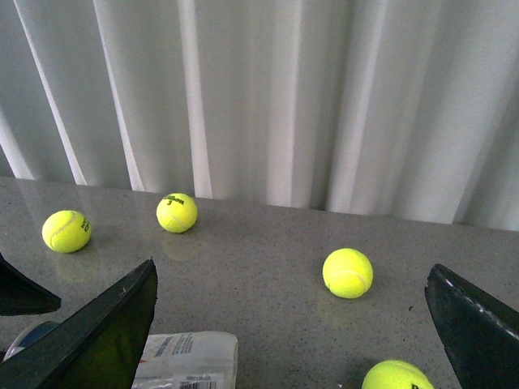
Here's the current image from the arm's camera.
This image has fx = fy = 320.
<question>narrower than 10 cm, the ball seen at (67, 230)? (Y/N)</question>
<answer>Y</answer>
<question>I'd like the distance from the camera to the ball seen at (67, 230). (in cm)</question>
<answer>50.0 cm</answer>
